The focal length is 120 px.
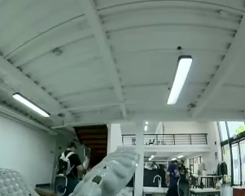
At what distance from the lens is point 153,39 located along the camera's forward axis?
1804 millimetres

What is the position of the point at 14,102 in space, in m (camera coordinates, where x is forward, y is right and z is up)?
(2.658, -2.929, 0.081)

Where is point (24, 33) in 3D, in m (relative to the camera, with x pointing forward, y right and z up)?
(1.417, -1.278, 1.038)

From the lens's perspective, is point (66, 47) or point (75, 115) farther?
point (75, 115)

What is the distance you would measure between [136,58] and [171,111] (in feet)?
6.926

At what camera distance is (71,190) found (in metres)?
1.873

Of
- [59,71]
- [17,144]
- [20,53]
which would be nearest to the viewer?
[20,53]

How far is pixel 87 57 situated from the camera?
199.3cm

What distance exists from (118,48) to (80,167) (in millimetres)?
2430

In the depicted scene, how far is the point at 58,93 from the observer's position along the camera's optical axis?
2.703 metres

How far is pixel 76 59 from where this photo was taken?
2.002 m

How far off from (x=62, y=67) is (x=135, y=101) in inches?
70.28

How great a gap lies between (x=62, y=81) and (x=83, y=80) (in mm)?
435

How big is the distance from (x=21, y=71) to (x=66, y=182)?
8.211 ft

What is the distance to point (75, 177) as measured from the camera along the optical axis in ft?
7.020

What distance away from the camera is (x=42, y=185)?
3.109 meters

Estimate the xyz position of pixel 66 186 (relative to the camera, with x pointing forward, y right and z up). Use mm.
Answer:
(1830, -1074, -1750)

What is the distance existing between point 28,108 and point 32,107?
92.5cm

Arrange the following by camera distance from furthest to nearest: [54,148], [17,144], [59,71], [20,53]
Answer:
[54,148], [17,144], [59,71], [20,53]

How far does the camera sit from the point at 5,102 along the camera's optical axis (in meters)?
2.586

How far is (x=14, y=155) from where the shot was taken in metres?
2.408

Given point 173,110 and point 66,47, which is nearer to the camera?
point 66,47

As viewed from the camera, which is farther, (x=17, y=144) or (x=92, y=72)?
(x=17, y=144)
